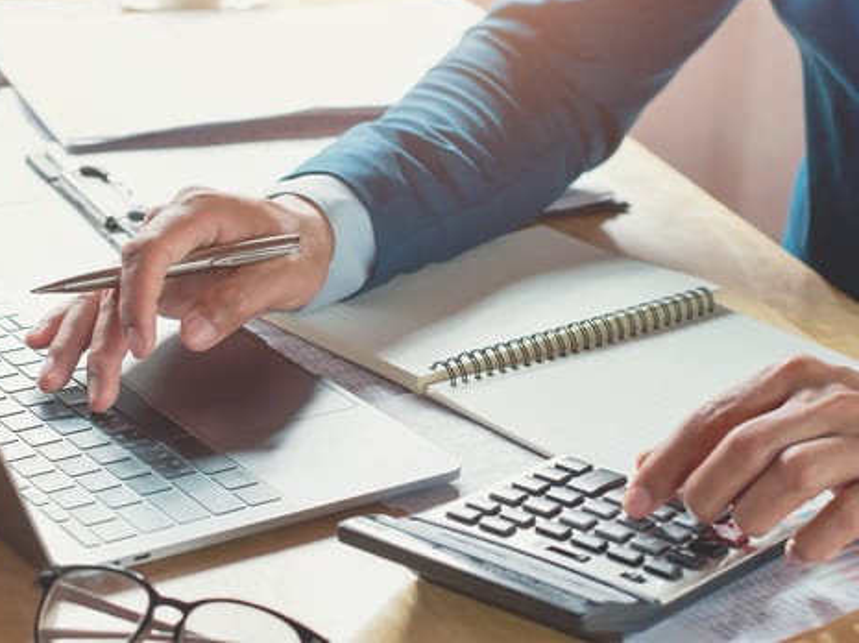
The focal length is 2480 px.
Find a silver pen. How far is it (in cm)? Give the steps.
Position in the image: (185, 265)
Endpoints: (32, 291), (300, 242)
Apparent size = √((300 − 32)² + (291 − 242)²) = 272 px
Actual size ≈ 14.2 cm
Distance = focal length × actual size / apparent size = 2480 × 14.2 / 272 = 129.5 cm
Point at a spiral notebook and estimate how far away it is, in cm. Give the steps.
Position in the image: (553, 342)
Endpoints: (276, 320), (830, 353)
Apparent size = √((830 − 276)² + (353 − 320)²) = 555 px
Actual size ≈ 29.4 cm
Distance = focal length × actual size / apparent size = 2480 × 29.4 / 555 = 131.4 cm
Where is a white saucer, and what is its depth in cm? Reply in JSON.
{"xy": [231, 0], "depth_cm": 195.4}
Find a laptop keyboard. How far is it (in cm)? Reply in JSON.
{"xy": [89, 448], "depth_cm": 117.6}
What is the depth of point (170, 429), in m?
1.196
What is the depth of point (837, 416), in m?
1.134
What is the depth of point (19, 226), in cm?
147.0
